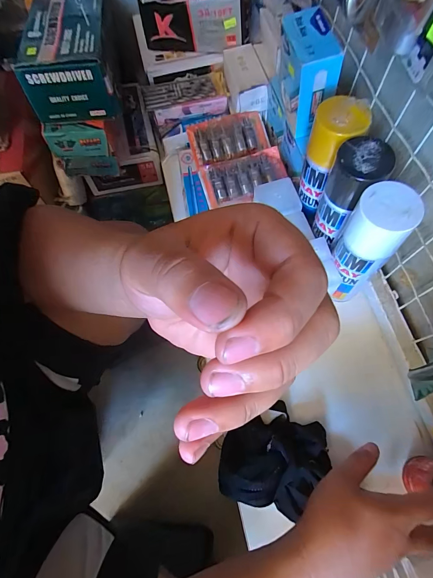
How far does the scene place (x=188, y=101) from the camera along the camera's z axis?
56.8cm

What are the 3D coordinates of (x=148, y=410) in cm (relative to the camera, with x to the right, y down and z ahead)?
(-17.2, 31.9, 77.3)

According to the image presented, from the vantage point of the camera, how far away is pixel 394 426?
0.401 m

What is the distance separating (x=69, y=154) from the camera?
20.38 inches

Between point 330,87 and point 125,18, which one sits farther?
point 125,18

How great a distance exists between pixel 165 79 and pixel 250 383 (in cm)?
67.6

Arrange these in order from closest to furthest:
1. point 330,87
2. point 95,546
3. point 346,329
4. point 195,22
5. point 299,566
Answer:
1. point 299,566
2. point 95,546
3. point 330,87
4. point 346,329
5. point 195,22

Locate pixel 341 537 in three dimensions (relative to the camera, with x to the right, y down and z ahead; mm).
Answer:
(106, 210, 237)

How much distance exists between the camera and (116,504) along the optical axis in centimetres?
67.8

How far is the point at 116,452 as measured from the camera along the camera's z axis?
728mm

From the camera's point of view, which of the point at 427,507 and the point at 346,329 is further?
the point at 346,329

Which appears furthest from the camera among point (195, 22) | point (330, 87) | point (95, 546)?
point (195, 22)

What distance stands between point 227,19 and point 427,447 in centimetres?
74.9

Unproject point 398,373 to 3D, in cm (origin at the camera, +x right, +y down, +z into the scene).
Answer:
(26.3, 12.3, 40.9)

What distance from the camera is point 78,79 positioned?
463 millimetres

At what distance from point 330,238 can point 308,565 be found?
363mm

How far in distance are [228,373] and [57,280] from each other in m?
0.224

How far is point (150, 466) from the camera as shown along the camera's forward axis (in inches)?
28.37

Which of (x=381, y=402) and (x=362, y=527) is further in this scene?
(x=381, y=402)

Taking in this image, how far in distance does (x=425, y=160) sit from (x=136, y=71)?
2.092 feet

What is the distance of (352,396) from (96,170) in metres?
0.575

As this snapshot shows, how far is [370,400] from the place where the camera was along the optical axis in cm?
42.5

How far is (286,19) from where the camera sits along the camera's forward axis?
405 mm
